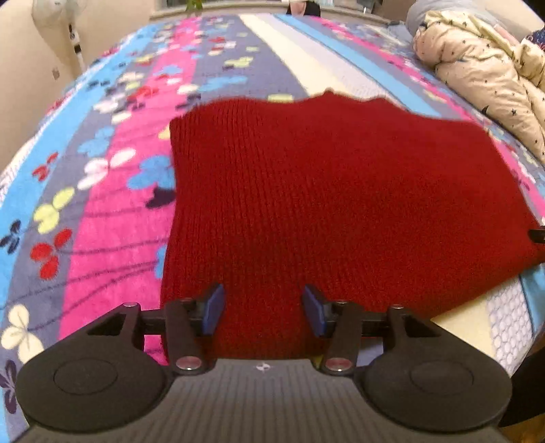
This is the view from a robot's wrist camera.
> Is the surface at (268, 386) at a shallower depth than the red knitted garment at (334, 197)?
yep
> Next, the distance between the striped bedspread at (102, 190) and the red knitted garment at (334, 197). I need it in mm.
253
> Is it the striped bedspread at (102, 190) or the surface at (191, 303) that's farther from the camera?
striped bedspread at (102, 190)
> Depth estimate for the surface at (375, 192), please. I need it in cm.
20.7
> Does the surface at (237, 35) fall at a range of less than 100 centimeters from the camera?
yep
